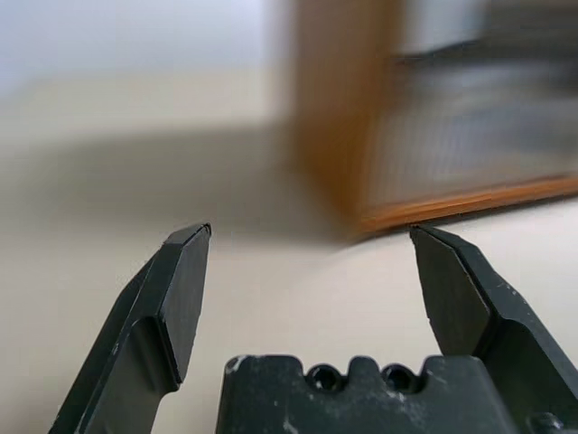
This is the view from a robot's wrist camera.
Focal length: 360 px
**Question:** Work out how far the point at 468,255 is from the camera's viewpoint. Report lengths in cm. Round it.
**Answer:** 8cm

**Question:** which is deeper the point at 443,117 or the point at 450,285
**Answer:** the point at 443,117

**Question:** Could you estimate how far the point at 450,142 is from the camera, in cm? Round it.
**Answer:** 22cm

**Question:** What distance is the point at 435,206 from the camera at, in cm? Round it.
**Answer:** 23cm

**Question:** How far is the point at 480,226 from me, looking through this camera, in cm? Round it.
**Answer:** 23cm

